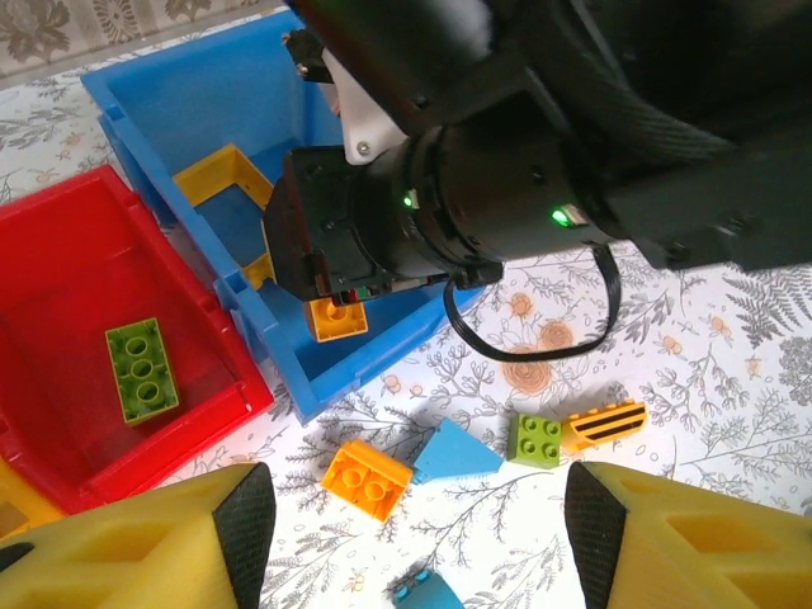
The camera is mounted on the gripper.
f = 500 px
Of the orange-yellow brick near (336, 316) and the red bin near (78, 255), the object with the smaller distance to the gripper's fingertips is the orange-yellow brick.
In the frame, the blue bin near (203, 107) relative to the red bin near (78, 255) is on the right.
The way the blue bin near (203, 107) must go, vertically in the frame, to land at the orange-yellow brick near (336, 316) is down.
